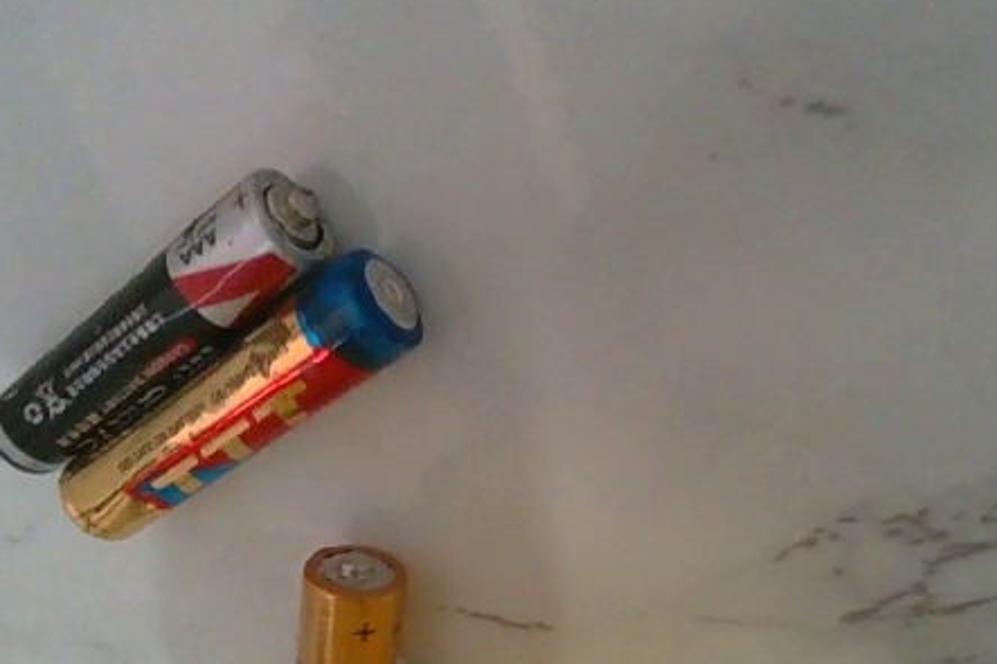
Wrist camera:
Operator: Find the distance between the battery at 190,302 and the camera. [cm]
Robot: The battery at 190,302 has a depth from the camera of 7.8 cm.
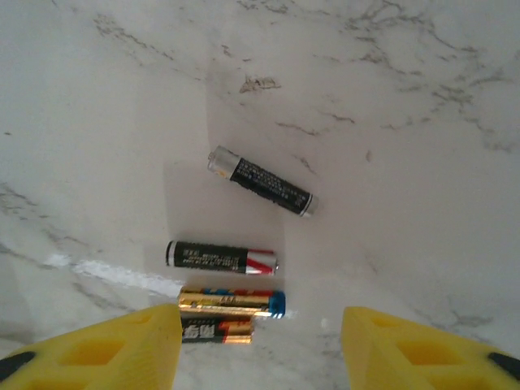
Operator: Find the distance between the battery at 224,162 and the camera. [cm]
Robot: The battery at 224,162 has a depth from the camera of 11.4 cm.
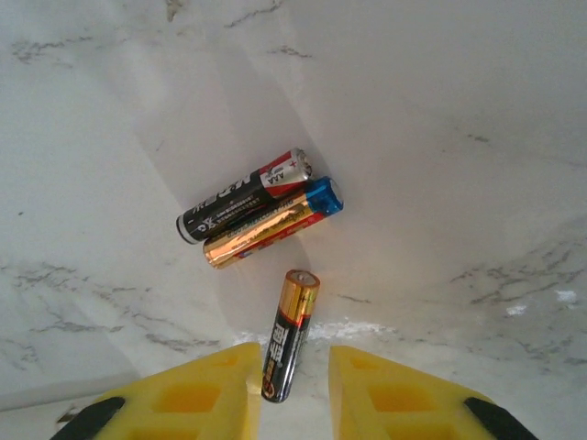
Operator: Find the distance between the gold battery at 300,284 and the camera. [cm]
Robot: The gold battery at 300,284 has a depth from the camera of 10.2 cm.
